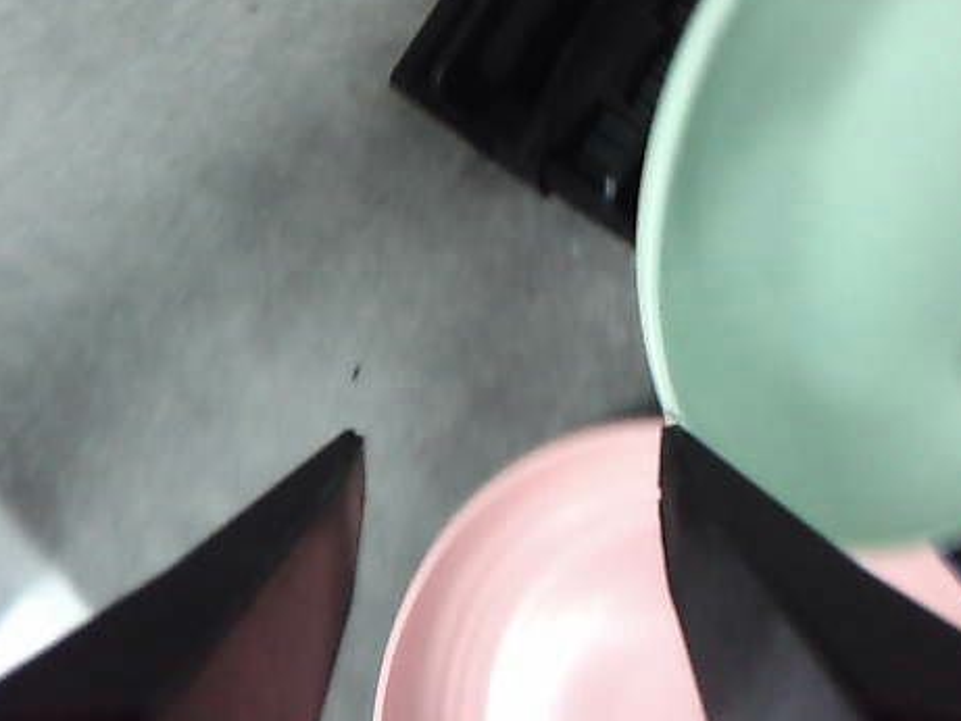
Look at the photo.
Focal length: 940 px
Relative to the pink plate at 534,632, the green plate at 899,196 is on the right in the image.
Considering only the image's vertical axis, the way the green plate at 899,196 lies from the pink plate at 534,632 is up.
